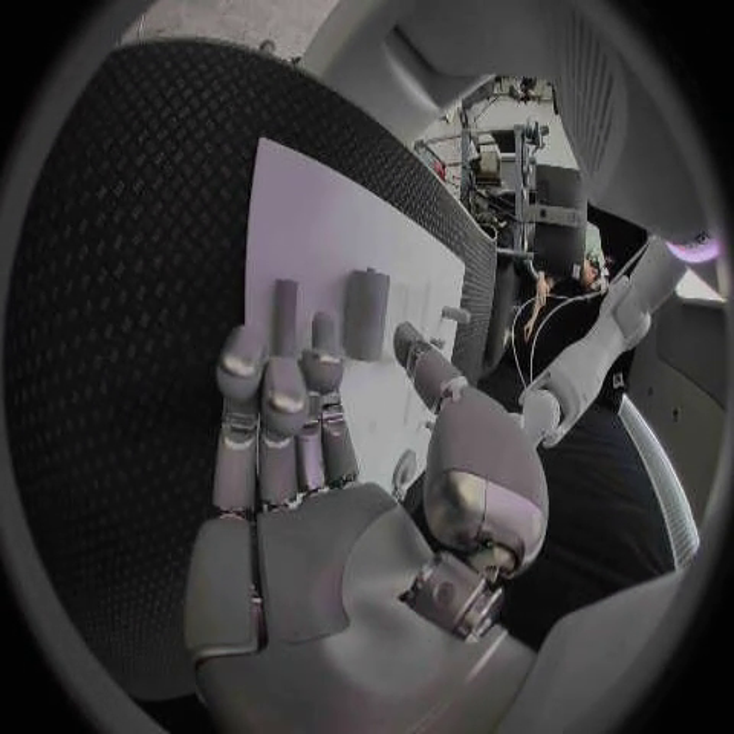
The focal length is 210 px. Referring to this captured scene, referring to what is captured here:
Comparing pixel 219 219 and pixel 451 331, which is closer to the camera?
pixel 219 219

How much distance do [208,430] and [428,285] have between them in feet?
0.908

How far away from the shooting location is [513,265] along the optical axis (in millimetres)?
1104

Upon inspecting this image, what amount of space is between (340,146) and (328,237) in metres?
0.068

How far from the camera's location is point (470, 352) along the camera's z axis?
0.516 m

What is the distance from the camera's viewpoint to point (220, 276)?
104 millimetres

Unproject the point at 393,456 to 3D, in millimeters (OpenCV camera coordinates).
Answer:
(48, 117, 310)

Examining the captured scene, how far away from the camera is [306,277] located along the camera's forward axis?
14.4 cm

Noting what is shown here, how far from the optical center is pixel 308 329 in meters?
0.155

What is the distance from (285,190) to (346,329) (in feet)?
0.338

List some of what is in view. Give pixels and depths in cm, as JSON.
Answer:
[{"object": "slim bar", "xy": [285, 320], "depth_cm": 12.7}, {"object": "wider block", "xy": [366, 314], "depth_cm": 16.7}]

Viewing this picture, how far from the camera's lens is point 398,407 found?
282 millimetres

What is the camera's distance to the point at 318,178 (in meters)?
0.130

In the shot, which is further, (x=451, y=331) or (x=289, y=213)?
(x=451, y=331)

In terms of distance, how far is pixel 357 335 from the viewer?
17.3 cm

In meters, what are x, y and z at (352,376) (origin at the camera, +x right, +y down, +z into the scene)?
(-0.011, 0.010, 0.202)

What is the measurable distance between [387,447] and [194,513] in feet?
0.803

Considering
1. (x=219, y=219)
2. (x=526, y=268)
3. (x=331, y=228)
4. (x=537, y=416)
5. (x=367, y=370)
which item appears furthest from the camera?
(x=526, y=268)
